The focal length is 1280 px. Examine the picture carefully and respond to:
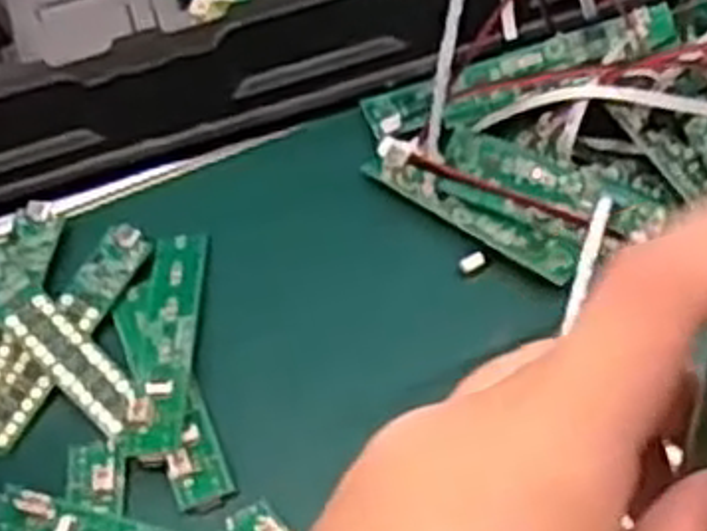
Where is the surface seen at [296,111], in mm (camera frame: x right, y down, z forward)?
(-20, -54, 464)

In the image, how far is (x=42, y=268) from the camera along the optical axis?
1.441 ft

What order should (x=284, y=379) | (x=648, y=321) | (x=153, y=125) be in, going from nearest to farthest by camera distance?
(x=648, y=321) < (x=284, y=379) < (x=153, y=125)

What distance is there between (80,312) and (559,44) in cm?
18.5

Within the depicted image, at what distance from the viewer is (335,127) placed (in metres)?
0.460

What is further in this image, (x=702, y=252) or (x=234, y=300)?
(x=234, y=300)

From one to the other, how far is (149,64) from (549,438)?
0.293 metres

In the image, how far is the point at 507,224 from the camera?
1.405ft

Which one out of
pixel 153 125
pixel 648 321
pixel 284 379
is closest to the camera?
pixel 648 321

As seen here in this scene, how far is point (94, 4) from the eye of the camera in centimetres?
49.5

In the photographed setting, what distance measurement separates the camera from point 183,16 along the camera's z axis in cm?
48.8

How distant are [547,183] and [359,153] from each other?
0.225 feet

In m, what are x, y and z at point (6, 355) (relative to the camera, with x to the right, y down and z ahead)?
(-0.111, 0.030, 0.426)

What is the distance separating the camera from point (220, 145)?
46.2cm

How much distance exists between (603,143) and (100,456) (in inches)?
7.76

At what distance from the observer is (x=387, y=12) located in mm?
457

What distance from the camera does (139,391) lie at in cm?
41.2

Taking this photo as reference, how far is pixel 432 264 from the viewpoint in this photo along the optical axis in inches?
16.85

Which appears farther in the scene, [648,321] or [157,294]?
[157,294]

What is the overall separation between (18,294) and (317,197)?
103mm

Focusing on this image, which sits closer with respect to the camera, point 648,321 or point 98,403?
point 648,321

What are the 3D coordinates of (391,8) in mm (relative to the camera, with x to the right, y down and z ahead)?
(14, -89, 456)

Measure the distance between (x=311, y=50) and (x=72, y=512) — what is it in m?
0.179
